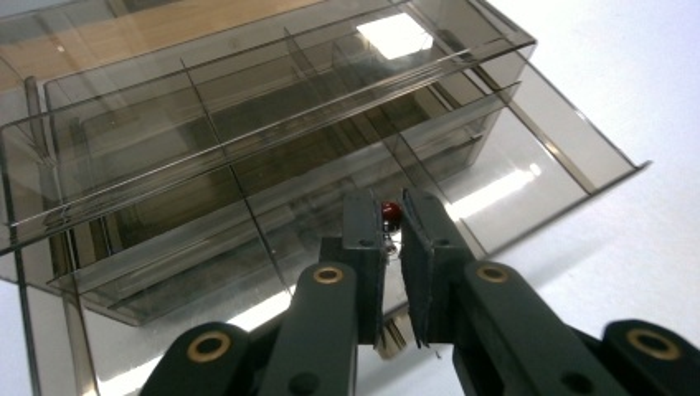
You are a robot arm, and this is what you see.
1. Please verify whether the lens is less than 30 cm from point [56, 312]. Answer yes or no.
Yes.
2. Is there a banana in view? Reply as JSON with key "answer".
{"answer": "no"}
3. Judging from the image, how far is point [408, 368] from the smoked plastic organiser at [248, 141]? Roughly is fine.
14 cm.
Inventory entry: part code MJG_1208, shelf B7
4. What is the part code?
MJG_1208
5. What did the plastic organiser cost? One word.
Unknown
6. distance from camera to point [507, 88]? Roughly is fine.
19 cm.
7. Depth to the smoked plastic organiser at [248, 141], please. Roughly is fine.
14 cm.
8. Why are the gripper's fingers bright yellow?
The gripper's fingers are black, not bright yellow.
